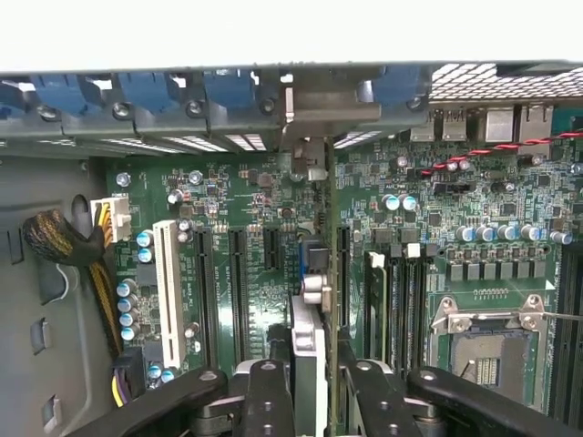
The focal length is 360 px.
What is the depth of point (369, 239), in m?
0.22
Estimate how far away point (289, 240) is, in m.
0.22
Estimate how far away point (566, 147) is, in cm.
21.4
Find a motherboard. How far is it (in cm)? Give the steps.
Location: (446, 264)
Endpoints: (117, 273), (560, 275)
Size in pixels = √((560 − 117)² + (275 − 273)²) = 443 px
True size ≈ 27.6 cm
Distance = focal length × true size ÷ size in pixels = 360 × 27.6 ÷ 443 = 22.4 cm
